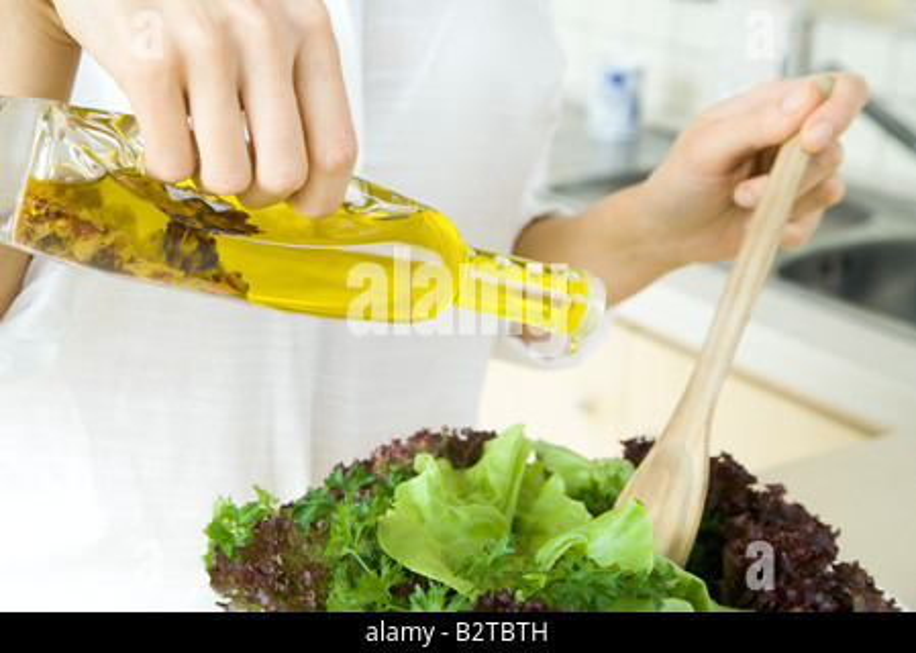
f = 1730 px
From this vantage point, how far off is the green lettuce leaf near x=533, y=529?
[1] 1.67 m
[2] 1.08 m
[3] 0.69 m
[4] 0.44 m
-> [3] 0.69 m
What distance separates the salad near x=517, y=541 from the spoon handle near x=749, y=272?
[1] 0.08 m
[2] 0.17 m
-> [2] 0.17 m
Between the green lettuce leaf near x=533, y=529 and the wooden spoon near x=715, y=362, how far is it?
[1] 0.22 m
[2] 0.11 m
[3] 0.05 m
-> [2] 0.11 m
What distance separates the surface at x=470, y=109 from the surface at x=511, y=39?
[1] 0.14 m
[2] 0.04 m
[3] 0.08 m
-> [2] 0.04 m
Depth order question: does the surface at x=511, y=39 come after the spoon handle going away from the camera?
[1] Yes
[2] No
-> [1] Yes
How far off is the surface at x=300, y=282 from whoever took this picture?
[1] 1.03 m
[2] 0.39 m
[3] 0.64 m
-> [3] 0.64 m
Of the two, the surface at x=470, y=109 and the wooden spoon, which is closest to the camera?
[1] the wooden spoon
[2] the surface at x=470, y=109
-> [1] the wooden spoon
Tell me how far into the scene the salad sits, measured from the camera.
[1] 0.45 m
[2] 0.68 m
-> [2] 0.68 m
